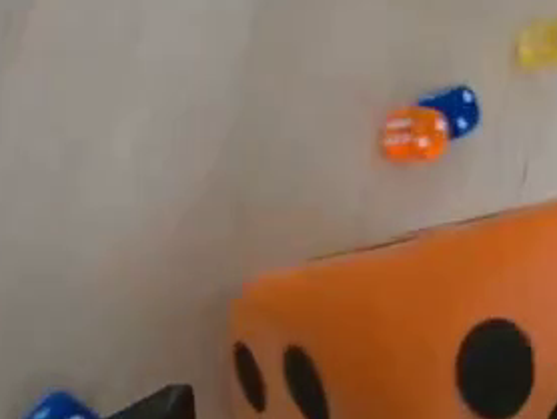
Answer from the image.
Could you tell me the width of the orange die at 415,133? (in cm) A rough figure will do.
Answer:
Probably around 2 cm.
